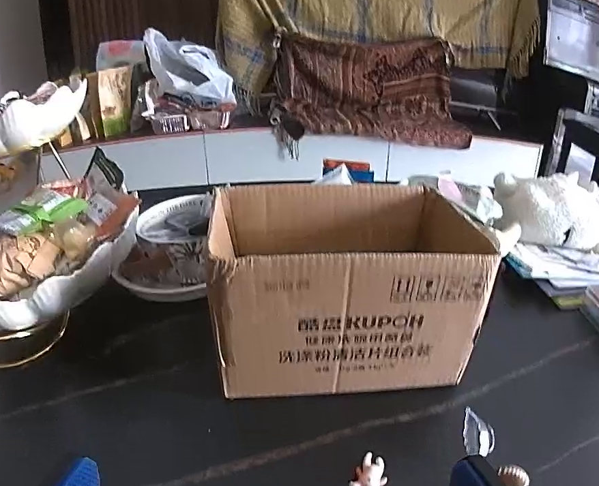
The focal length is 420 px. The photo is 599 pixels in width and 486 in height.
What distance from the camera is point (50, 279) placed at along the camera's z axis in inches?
13.43

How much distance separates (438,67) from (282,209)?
1.44m

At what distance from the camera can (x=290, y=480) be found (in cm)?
29.8

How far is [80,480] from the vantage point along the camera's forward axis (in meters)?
0.08

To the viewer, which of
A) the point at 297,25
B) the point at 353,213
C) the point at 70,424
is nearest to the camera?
the point at 70,424

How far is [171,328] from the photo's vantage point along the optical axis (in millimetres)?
463

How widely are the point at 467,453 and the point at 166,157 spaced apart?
4.526 ft

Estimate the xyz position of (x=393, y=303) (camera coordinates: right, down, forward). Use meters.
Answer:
(0.075, 0.046, 0.326)

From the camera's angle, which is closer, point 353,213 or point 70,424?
point 70,424

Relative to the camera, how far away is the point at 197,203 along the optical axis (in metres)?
0.61

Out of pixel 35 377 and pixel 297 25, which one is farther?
pixel 297 25

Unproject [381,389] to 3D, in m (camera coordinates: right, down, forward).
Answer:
(0.079, 0.137, 0.378)

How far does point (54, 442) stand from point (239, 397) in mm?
186

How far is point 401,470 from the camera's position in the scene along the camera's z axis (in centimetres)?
30.6

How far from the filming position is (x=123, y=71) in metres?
1.42

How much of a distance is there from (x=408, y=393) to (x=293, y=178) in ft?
3.97

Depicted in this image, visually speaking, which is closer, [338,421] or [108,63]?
[338,421]

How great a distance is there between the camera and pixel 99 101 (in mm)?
1386

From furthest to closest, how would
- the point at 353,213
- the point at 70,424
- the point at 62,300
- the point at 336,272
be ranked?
the point at 353,213, the point at 62,300, the point at 70,424, the point at 336,272

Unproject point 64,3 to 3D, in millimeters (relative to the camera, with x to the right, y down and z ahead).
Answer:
(-1960, -2271, 2886)

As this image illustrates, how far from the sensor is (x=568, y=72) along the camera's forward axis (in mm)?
1307

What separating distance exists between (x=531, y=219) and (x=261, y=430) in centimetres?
49.6

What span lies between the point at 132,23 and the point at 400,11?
3.522 ft
